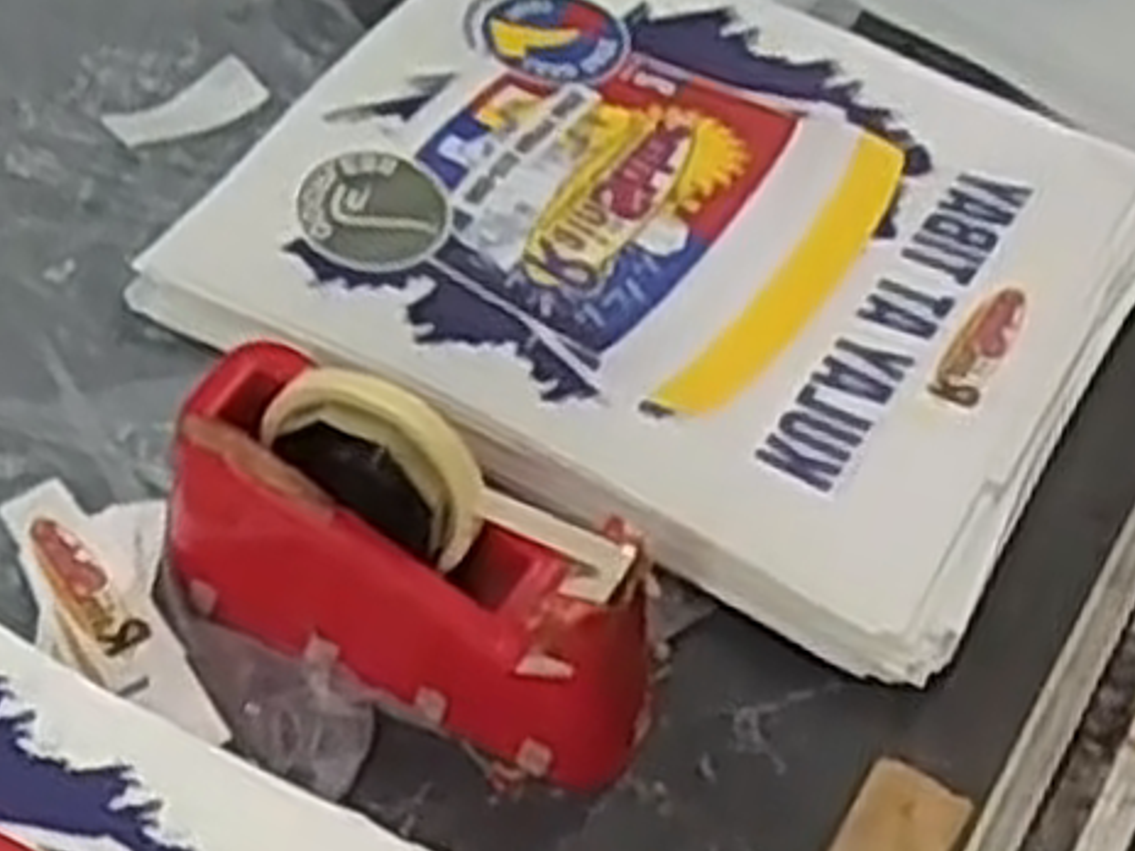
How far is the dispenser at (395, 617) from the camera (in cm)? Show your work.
Endpoints: (174, 444), (653, 687)
Physical size: about 21.1 cm
Apparent size = sqrt((653 - 174)^2 + (687 - 444)^2) = 537 px
Focal length: about 1840 px
Distance = focal length * physical size / apparent size = 1840 * 21.1 / 537 = 72.3 cm
